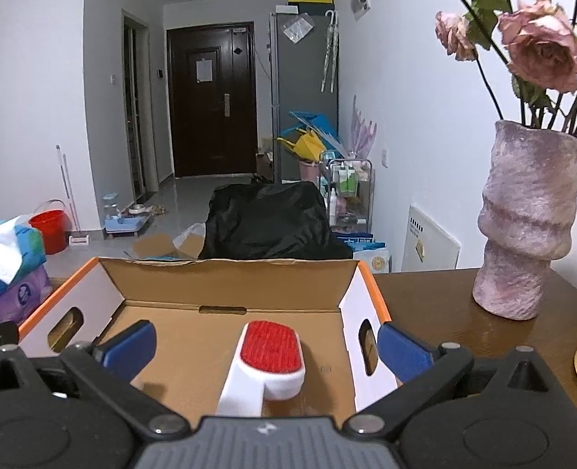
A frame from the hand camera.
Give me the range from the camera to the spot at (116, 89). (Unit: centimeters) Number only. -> 274.7
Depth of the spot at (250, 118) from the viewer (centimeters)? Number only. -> 446.7
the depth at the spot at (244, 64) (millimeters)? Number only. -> 4187
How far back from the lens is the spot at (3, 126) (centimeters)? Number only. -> 207.5
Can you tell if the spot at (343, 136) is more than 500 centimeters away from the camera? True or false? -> False.
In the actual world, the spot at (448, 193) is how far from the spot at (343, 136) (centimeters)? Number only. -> 166.6
